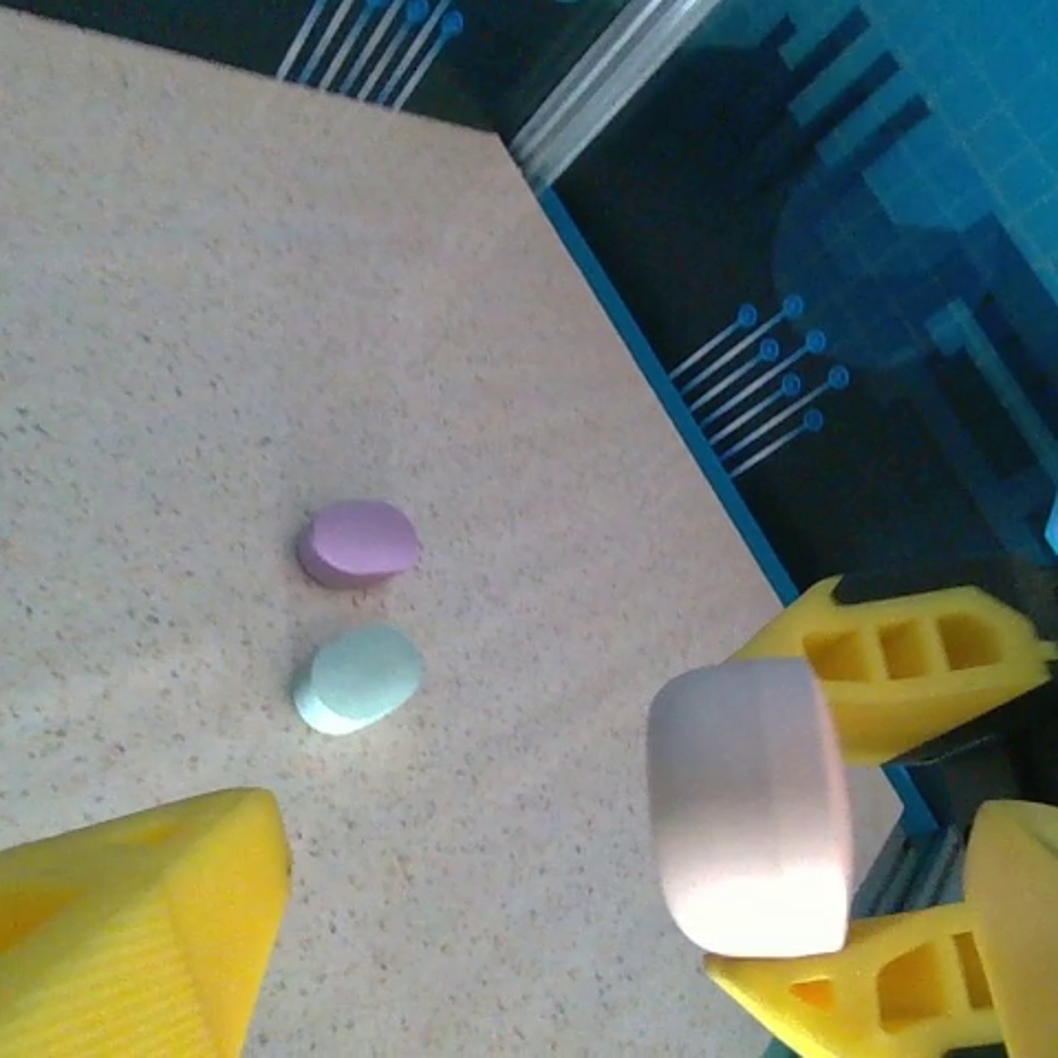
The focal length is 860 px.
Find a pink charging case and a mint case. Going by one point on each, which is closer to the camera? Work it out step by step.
Pink charging case: pixel (750, 807), depth: about 10.8 cm
Mint case: pixel (360, 679), depth: about 38.4 cm
Comparison: 10.8 < 38.4
Closer: pink charging case
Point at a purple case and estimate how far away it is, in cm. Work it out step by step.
Position in the image: (360, 541)
Edges: (296, 544), (419, 544)
Span in pixels = 419 - 296 = 123 px
True span: about 6.1 cm
Depth = focal length * true span / span in pixels = 860 * 6.1 / 123 = 42.7 cm
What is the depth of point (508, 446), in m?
0.581
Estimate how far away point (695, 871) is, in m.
0.111
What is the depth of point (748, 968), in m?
0.133
